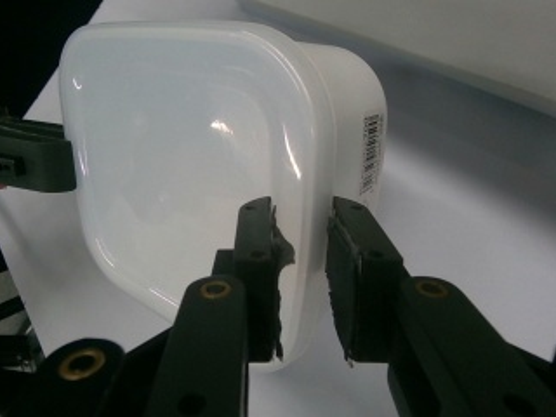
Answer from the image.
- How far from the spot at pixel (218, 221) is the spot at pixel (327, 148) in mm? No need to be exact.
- 46 millimetres
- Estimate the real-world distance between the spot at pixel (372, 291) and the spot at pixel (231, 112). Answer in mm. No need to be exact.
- 60 millimetres
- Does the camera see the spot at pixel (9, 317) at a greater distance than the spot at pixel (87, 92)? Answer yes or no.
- yes
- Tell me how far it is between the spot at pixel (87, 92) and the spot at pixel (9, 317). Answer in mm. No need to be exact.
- 1396 millimetres
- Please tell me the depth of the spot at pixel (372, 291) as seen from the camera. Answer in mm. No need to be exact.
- 75 millimetres
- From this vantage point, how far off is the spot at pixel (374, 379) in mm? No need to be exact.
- 172 millimetres
